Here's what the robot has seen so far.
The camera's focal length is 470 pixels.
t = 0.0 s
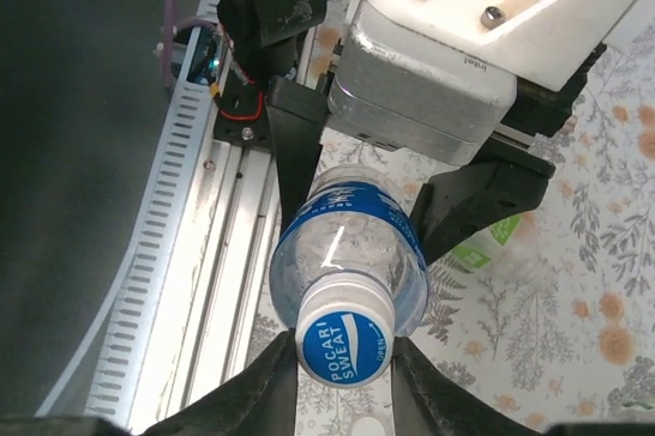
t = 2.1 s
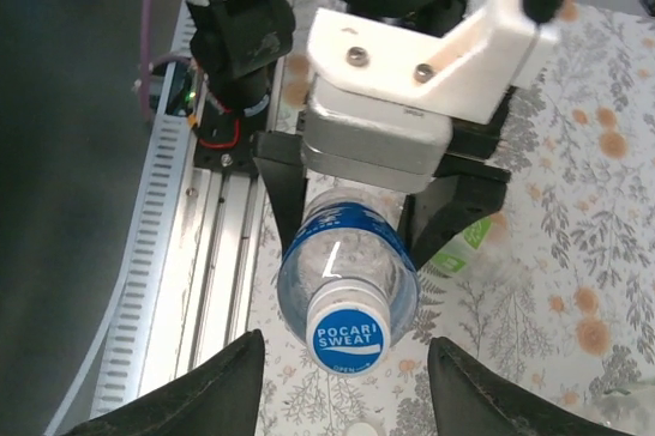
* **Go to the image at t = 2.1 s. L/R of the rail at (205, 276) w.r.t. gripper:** left
